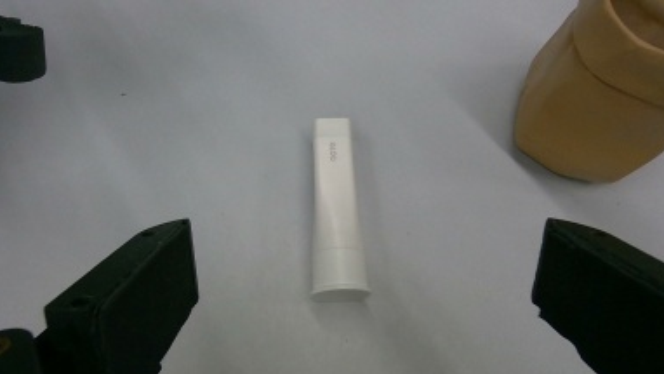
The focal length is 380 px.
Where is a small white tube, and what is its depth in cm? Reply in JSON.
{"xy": [339, 265], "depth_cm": 15.9}
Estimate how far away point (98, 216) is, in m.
0.190
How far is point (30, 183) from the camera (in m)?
0.196
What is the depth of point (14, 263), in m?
0.180
